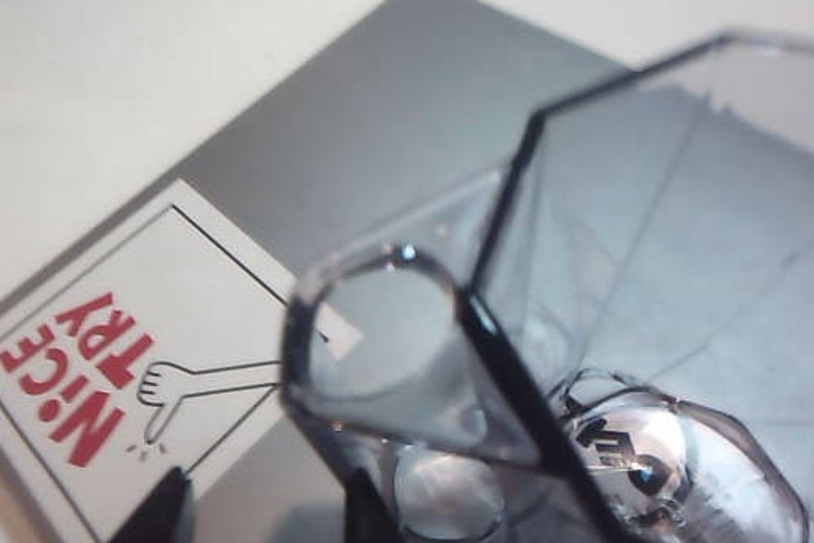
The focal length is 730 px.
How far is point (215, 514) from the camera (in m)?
0.183
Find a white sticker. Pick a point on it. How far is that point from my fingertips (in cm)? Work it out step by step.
Where the fingertips would meet: at (269, 495), depth ≈ 9.6 cm
White sticker: at (130, 370), depth ≈ 21.0 cm
Ahead = object depth - fingertip depth = 21.0 - 9.6 = 11.4 cm
Right of the fingertips ≈ -5.1 cm
Down from the fingertips ≈ 0.8 cm
Distance = √(ahead² + right² + down²) = √(11.4² + (-5.1)² + 0.8²) = 12.5 cm
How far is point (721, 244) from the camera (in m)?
0.202
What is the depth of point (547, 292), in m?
0.202
